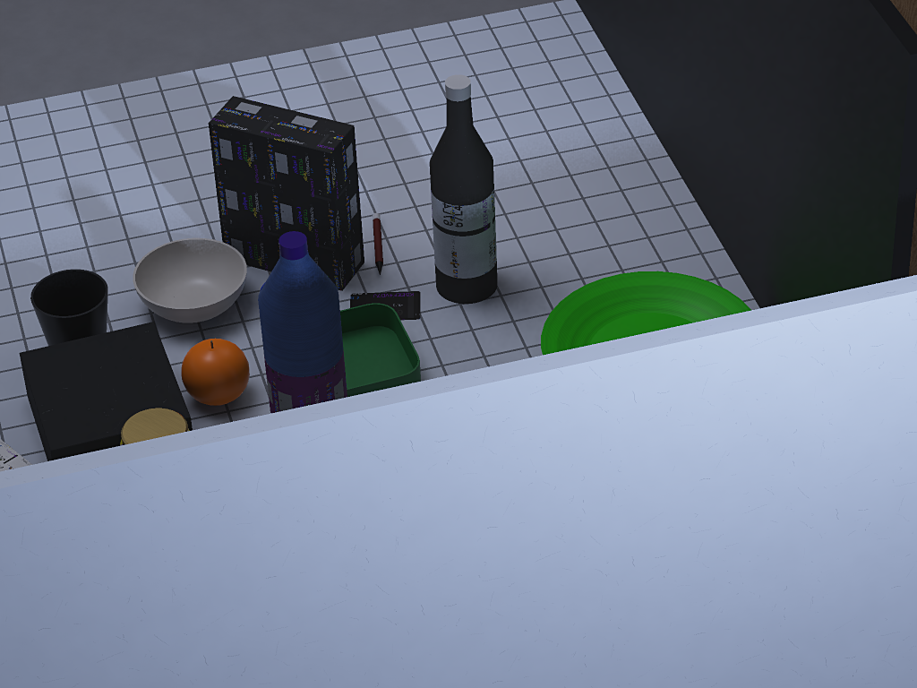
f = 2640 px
> Under 4.1 m from the camera, the bottle at (x=301, y=331)? Format: JSON
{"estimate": true}
> Based on this photo, what's the distance between the box at (x=98, y=388) and the pen at (x=378, y=241)? (in m) Format: JSON
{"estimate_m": 0.46}
> Compute the depth of the box at (x=98, y=388) in camera coordinates. (in m) Format: JSON
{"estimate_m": 3.02}
